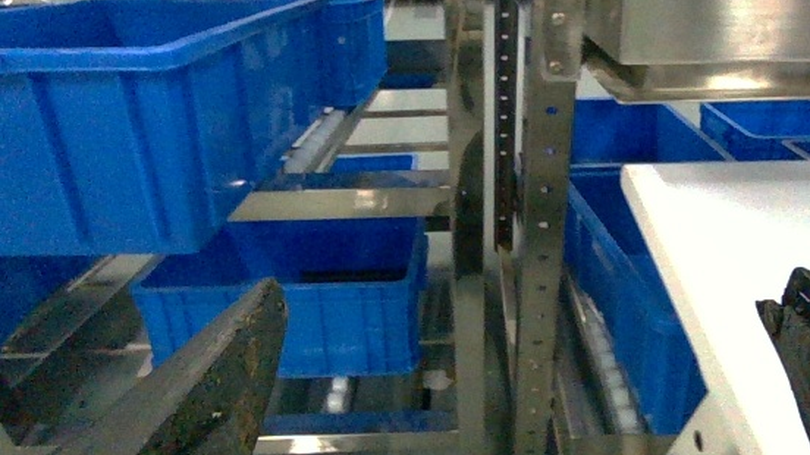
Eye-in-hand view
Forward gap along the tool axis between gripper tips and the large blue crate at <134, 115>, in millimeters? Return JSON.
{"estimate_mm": 322}

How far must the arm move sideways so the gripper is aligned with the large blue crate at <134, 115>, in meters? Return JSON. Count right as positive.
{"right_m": -0.264}

